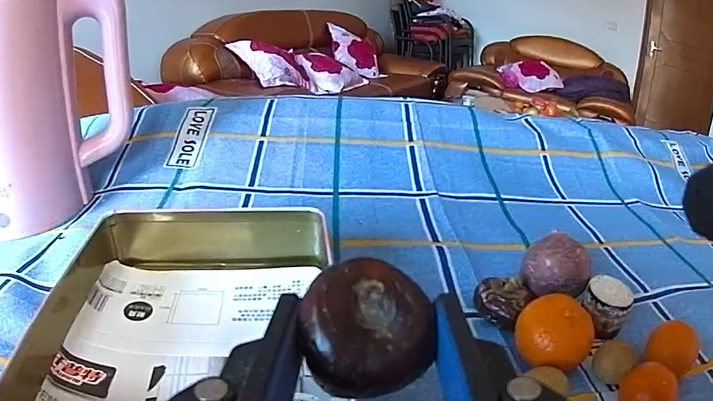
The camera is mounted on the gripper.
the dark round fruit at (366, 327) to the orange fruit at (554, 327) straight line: 0.149 metres.
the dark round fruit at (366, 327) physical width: 0.035 metres.
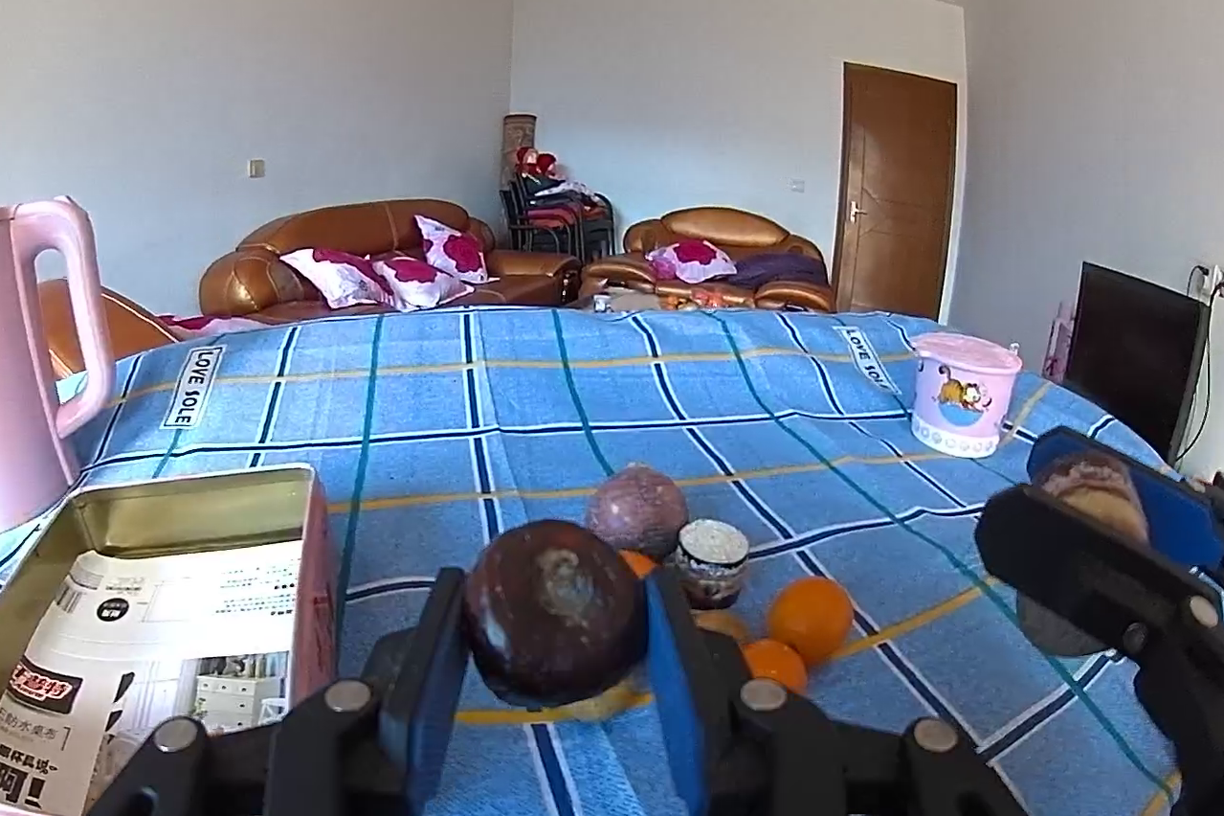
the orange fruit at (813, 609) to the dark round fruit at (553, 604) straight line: 0.154 metres.
